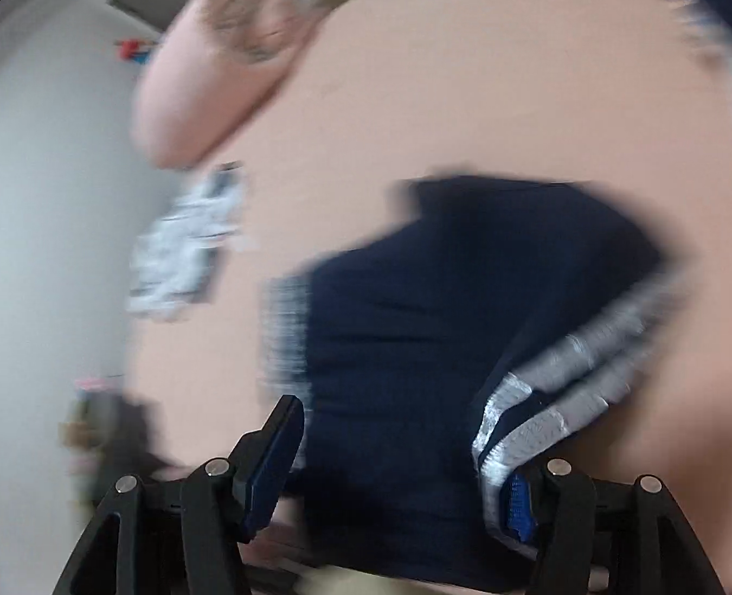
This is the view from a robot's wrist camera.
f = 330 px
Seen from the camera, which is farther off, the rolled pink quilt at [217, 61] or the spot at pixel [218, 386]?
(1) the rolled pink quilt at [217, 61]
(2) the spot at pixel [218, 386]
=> 1
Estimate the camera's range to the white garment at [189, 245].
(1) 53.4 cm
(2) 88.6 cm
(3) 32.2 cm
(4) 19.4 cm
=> 1
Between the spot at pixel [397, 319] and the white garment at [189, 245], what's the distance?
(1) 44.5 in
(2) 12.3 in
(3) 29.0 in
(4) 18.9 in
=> 4
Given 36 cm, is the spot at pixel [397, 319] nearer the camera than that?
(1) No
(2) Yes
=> 2
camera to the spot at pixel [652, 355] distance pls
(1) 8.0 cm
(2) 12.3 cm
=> 2
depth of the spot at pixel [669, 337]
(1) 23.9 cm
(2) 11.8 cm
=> 2
